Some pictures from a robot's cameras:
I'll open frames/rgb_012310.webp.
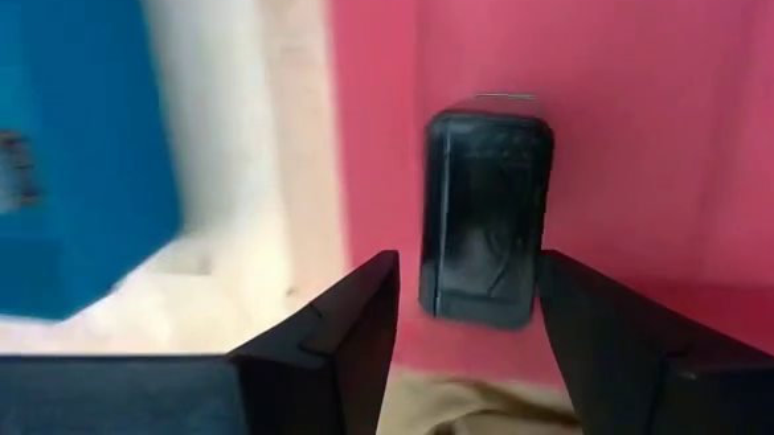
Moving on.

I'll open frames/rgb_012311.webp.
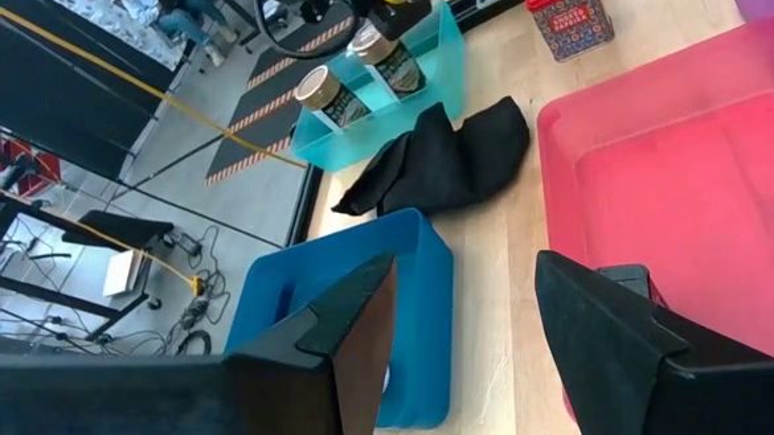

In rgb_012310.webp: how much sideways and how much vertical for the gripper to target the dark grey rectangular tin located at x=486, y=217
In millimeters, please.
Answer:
4 mm right, 16 mm up
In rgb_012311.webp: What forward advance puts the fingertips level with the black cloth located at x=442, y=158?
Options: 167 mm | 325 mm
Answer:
325 mm
